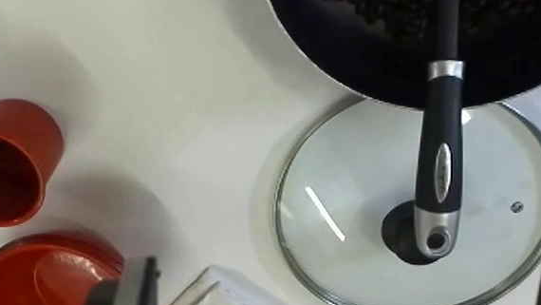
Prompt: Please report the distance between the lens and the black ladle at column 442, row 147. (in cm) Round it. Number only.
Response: 46

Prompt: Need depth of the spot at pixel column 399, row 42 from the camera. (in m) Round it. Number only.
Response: 0.57

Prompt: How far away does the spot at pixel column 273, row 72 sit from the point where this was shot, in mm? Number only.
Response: 580

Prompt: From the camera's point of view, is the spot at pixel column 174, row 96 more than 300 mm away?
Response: yes

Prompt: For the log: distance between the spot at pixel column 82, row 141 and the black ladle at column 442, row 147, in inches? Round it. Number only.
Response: 12

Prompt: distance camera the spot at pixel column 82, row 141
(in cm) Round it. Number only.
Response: 61

